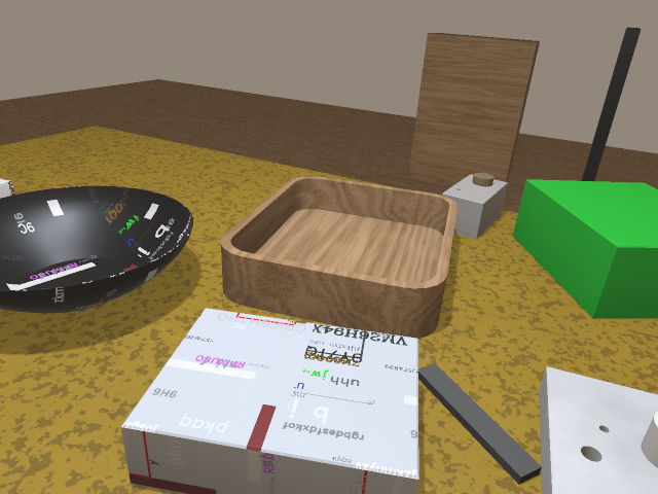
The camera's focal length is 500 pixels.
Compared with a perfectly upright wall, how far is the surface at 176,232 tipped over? 42°
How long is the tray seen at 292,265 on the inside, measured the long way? 17.1 centimeters
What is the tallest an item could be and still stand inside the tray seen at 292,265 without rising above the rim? 3.2 centimeters
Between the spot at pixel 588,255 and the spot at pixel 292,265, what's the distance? 21.7 centimeters
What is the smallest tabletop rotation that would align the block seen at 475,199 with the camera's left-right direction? 56°
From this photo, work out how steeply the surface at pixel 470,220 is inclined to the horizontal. 90°
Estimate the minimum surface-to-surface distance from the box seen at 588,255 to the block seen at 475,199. 2.6 centimeters
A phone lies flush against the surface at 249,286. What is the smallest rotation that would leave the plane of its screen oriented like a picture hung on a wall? 0°
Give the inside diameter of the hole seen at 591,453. 0.9 centimeters
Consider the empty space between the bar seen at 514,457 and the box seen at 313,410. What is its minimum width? 0.9 centimeters
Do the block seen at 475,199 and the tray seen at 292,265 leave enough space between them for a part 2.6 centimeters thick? no
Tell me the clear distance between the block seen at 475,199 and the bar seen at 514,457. 20.7 centimeters
